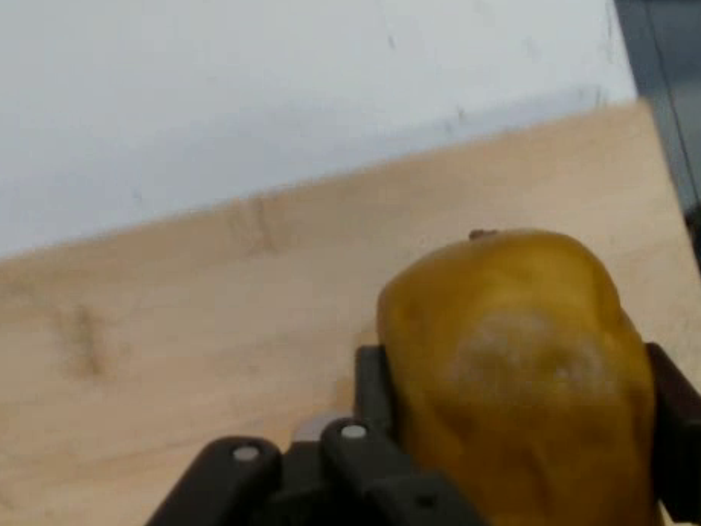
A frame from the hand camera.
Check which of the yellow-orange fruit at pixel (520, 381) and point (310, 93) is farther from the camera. point (310, 93)
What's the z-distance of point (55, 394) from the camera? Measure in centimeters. 29
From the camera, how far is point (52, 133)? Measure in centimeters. 32
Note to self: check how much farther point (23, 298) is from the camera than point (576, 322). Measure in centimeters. 13
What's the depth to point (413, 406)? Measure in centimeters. 17
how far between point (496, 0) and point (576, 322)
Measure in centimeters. 19
